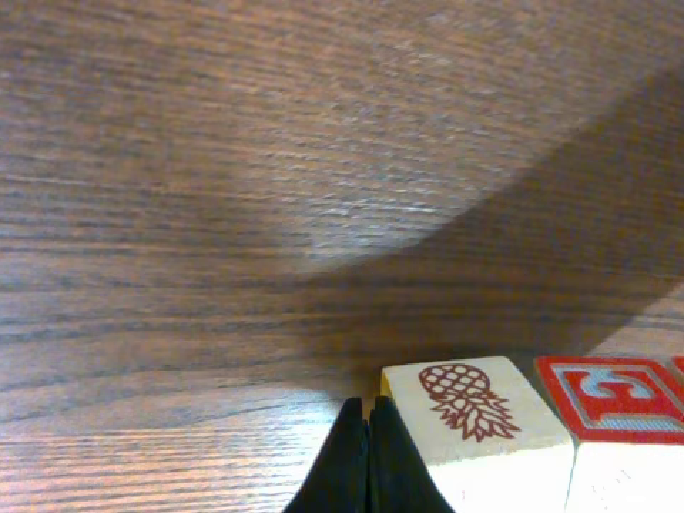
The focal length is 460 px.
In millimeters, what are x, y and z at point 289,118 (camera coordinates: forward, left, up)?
(84, 9, 25)

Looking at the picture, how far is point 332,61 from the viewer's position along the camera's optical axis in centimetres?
8.3

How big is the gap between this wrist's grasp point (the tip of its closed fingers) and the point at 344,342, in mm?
17

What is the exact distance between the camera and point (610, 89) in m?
0.100

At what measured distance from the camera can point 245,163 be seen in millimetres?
84

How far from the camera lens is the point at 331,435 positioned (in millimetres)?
77

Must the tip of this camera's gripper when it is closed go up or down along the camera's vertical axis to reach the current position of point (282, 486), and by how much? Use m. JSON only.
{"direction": "down", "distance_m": 0.020}

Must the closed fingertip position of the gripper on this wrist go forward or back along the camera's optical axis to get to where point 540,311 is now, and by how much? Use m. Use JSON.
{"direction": "forward", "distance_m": 0.019}

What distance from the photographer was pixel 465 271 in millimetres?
104

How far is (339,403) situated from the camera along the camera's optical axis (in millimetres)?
106

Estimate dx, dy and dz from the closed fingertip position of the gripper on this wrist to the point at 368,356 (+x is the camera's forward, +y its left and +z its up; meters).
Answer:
(0.009, 0.000, 0.011)

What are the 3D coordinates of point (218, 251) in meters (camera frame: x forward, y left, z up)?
(0.088, 0.023, 0.001)

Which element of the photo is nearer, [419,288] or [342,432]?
[342,432]

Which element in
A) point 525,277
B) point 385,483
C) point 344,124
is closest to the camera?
point 385,483

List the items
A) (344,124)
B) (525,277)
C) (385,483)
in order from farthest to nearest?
(525,277), (344,124), (385,483)

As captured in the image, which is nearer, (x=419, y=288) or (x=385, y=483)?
(x=385, y=483)

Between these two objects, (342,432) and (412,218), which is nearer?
(342,432)

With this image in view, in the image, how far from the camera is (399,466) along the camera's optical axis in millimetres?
64

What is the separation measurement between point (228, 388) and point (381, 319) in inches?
1.37

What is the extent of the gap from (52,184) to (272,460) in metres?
0.071

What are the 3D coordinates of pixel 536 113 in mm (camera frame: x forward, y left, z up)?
(97, -42, 31)

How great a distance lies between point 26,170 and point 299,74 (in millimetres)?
46

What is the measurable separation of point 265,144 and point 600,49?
75 mm

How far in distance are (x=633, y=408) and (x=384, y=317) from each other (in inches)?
2.14

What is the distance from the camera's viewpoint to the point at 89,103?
75 mm

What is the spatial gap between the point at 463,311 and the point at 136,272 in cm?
7.0

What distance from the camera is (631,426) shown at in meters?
0.084
